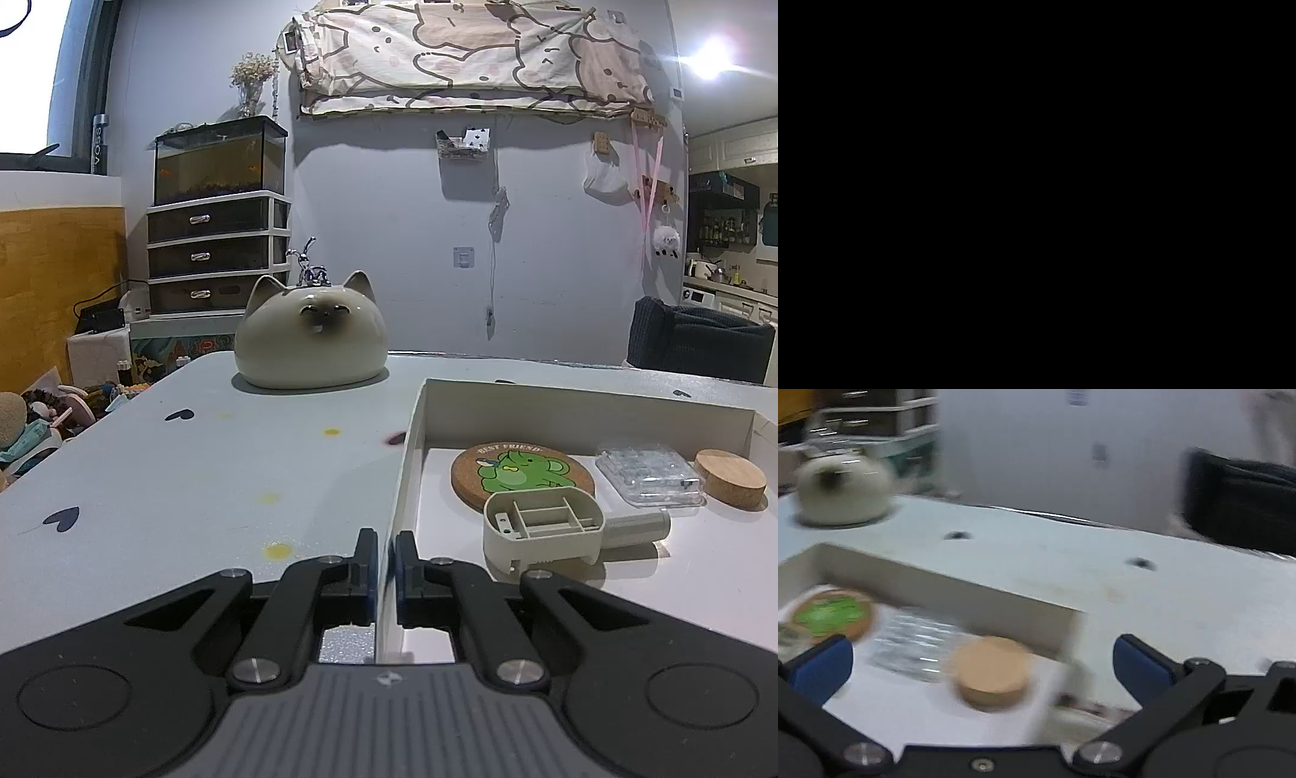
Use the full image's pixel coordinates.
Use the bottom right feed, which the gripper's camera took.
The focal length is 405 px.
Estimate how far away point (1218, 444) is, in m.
0.984
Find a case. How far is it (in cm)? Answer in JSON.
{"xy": [918, 644], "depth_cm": 35.2}
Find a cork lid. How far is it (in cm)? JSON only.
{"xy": [991, 672], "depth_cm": 31.7}
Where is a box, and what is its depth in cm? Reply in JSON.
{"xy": [972, 595], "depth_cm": 37.8}
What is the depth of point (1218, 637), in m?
0.362
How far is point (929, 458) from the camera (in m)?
1.339
